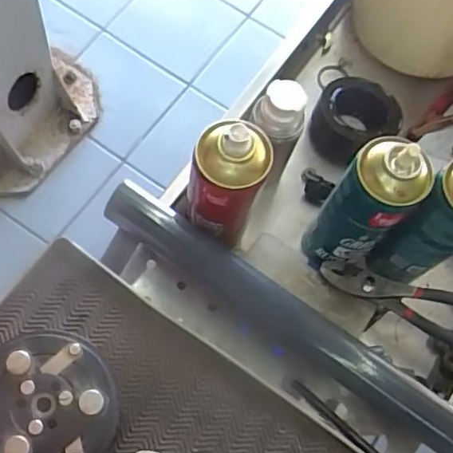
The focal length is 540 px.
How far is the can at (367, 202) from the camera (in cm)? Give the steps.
Endpoints: (305, 257), (419, 146)
Real size: about 14.2 cm
Size in pixels = sqrt((419 - 305)^2 + (257 - 146)^2) = 159 px
Distance = focal length * real size / size in pixels = 540 * 14.2 / 159 = 48.2 cm
